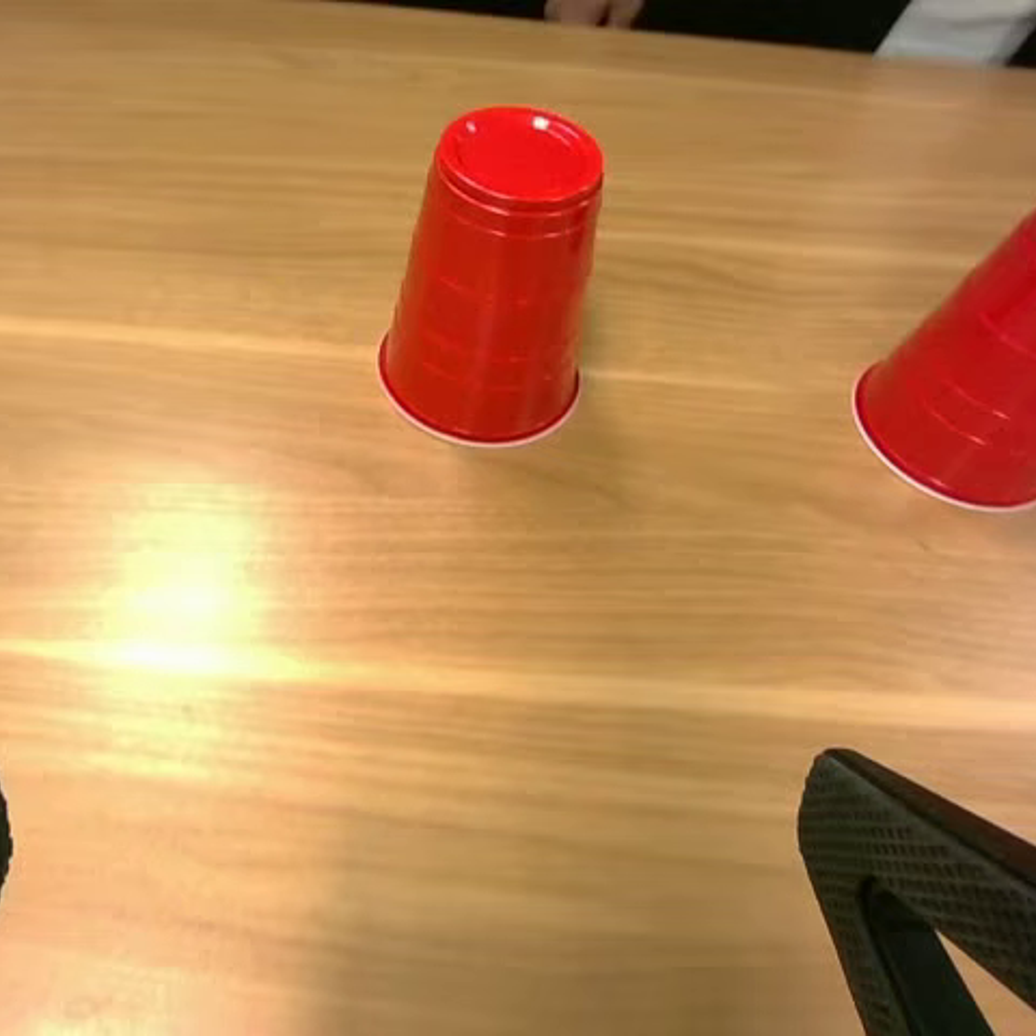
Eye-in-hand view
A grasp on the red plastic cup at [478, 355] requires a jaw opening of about 6.9 cm.
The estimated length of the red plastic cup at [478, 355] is 13.4 cm.
